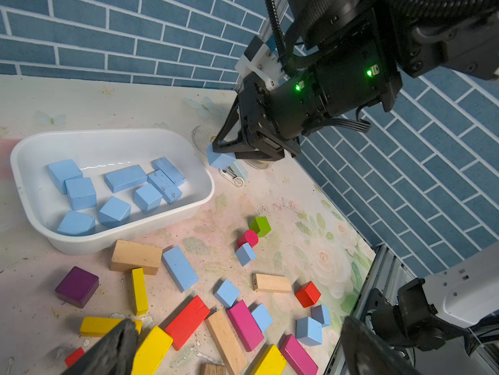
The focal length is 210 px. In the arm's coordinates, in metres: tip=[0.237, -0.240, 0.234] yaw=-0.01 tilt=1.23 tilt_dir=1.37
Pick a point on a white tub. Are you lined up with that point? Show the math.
White tub: pixel (104, 151)
Going straight down, the gripper lands at: (154, 365)
Gap right in the image ≈ -0.143 m
Gap up in the image ≈ 0.254 m
Image right, in the arm's axes = (cos(yaw), sin(yaw)) = (cos(-0.01), sin(-0.01)) = (1.000, -0.010)
Image up, in the arm's axes = (-sin(yaw), cos(yaw)) = (0.010, 1.000)
Move = gap right × image right + gap up × image up = -0.143 × (1.000, -0.010) + 0.254 × (0.010, 1.000) = (-0.140, 0.255) m
New position = tip + move = (0.237, -0.240) + (-0.140, 0.255) = (0.097, 0.015) m
Length of the move = √((-0.140)² + 0.255²) = 0.291 m
Lined up (within 0.02 m)? 0.291 ≥ 0.02, so no
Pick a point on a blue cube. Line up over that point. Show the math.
Blue cube: pixel (81, 189)
Going straight down, the gripper lands at: (154, 365)
Gap right in the image ≈ -0.143 m
Gap up in the image ≈ 0.178 m
Image right, in the arm's axes = (cos(yaw), sin(yaw)) = (cos(-0.01), sin(-0.01)) = (1.000, -0.010)
Image up, in the arm's axes = (-sin(yaw), cos(yaw)) = (0.010, 1.000)
Move = gap right × image right + gap up × image up = -0.143 × (1.000, -0.010) + 0.178 × (0.010, 1.000) = (-0.141, 0.179) m
New position = tip + move = (0.237, -0.240) + (-0.141, 0.179) = (0.096, -0.061) m
Length of the move = √((-0.141)² + 0.179²) = 0.228 m
Lined up already (within 0.02 m)? 0.228 ≥ 0.02, so no
